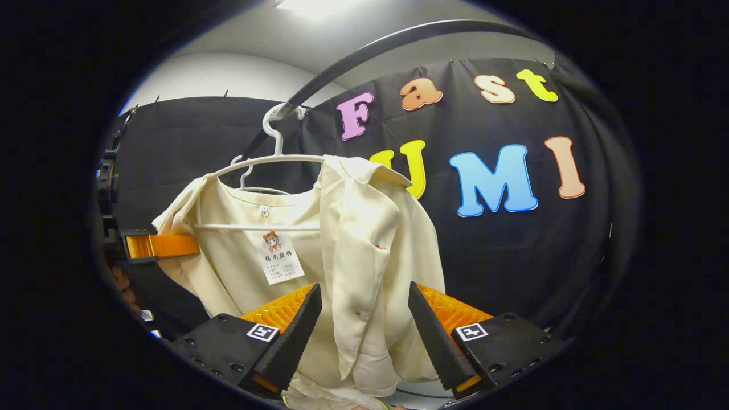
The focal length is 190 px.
**The spot at (520, 223) is it farther from camera than the spot at (431, 162)?
a: Yes b: No**
b

**Can you tell how far the spot at (474, 267) is from the camera?
a: 1.270 m b: 0.649 m**
b

**Can you tell how far the spot at (363, 118) is from the camera?
a: 1.517 m b: 0.356 m c: 0.936 m d: 0.577 m**
c

